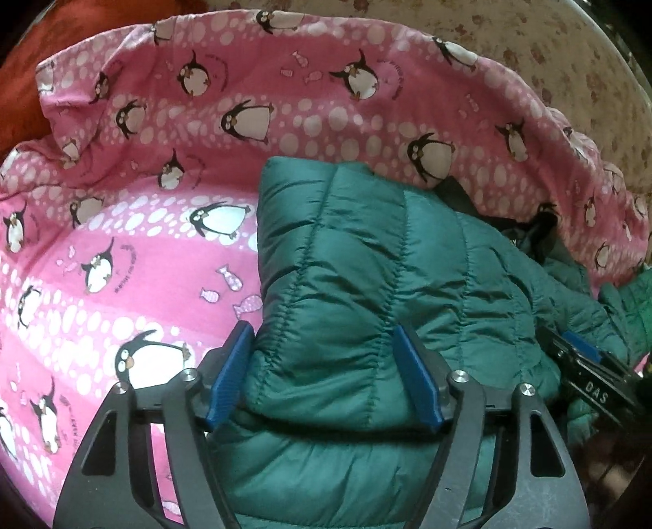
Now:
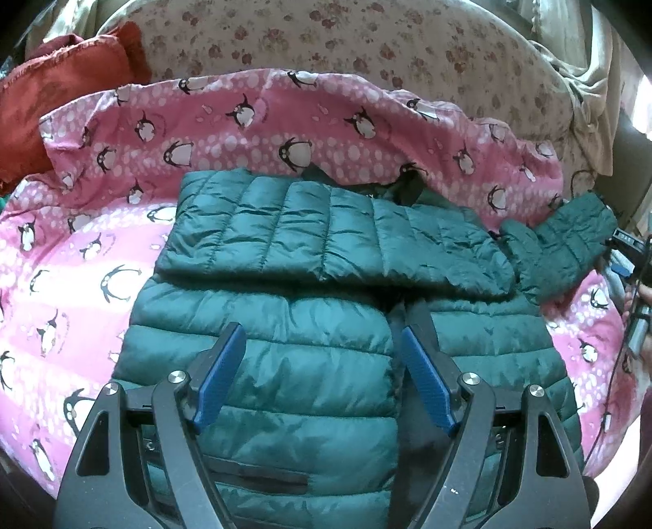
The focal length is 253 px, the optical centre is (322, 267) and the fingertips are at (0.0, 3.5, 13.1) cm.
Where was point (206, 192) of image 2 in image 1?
[337, 204]
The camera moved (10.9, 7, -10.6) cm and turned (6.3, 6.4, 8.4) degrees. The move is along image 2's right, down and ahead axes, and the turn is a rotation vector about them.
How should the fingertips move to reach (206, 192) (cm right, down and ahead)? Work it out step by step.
Match in image 1: (337, 204)
Lens distortion: too large to triangulate
Depth by eye ≈ 24.0 cm
Right of the camera ≈ -12.4 cm
Down from the camera ≈ -8.0 cm
From the fingertips = (right, down, depth) - fingertips = (-12.4, -8.0, 24.0) - (0.0, 3.5, 13.1) = (-12.4, -11.5, 10.9) cm
Would the fingertips close on that exact spot? no
